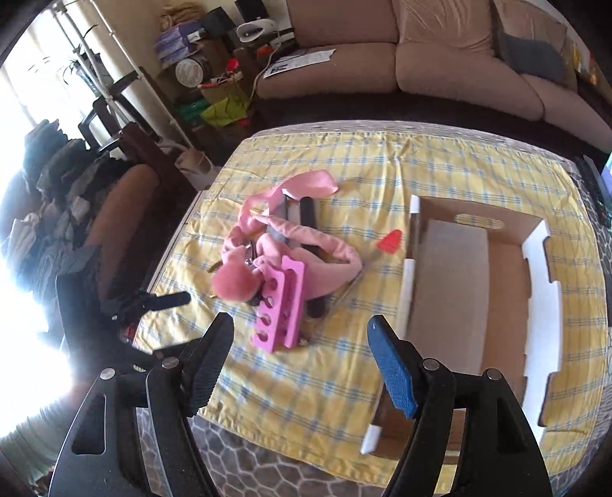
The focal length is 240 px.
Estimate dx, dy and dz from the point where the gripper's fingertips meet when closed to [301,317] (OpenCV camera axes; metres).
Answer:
(0.001, 0.036, 0.132)

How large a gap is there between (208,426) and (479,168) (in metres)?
0.55

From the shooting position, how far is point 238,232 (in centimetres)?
33.4

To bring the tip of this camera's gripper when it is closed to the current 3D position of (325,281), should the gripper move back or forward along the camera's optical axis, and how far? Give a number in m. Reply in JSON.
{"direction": "forward", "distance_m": 0.125}

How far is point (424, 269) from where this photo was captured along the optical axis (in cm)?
20.5

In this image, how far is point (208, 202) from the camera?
424mm

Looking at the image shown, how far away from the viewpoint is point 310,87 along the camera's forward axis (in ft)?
2.54

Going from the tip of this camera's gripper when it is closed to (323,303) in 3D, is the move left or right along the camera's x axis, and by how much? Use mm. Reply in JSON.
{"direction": "right", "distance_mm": 25}

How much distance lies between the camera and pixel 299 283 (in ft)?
0.76

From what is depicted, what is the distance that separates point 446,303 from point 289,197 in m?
0.26

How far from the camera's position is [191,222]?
0.41 metres

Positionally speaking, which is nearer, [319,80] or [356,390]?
[356,390]

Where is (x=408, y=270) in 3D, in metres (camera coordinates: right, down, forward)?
(0.095, 0.014, 0.191)

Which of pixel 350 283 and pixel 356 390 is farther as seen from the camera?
pixel 350 283

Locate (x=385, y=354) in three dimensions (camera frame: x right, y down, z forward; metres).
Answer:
(0.036, 0.042, 0.088)

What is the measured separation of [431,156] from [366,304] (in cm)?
26.5

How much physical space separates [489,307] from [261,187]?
38.6cm

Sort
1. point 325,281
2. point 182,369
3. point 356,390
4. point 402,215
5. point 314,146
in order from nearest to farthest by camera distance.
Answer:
1. point 182,369
2. point 356,390
3. point 325,281
4. point 402,215
5. point 314,146

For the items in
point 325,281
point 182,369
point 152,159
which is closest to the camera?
point 182,369

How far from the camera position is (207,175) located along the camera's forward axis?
109.5 centimetres

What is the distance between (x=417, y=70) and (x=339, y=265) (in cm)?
84.7

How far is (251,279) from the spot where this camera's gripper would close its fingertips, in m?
0.12

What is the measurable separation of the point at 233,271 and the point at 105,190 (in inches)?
32.20

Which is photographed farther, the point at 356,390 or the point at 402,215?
the point at 402,215

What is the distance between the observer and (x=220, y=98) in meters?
1.03

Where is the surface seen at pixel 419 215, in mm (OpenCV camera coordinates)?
(122, -40, 219)

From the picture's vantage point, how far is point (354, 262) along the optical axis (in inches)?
10.36
